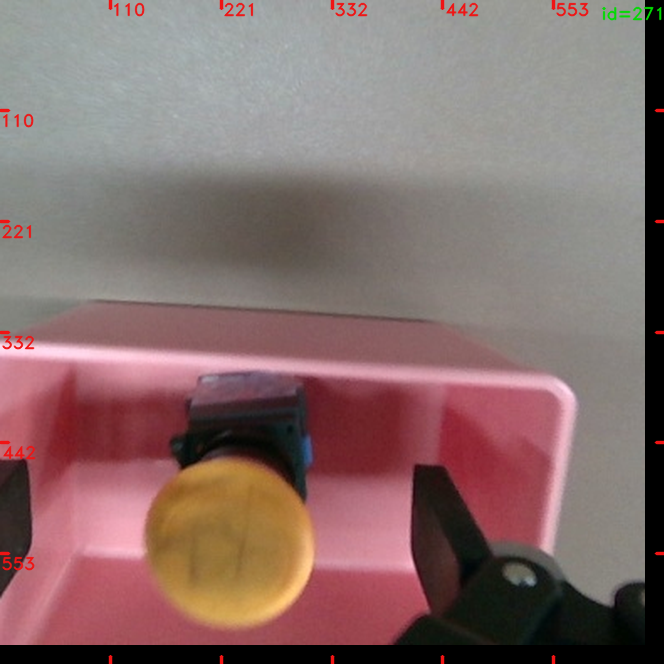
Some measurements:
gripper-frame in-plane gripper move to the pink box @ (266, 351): 1 centimetre to the right, 3 centimetres up
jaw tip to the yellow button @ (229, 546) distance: 3 centimetres
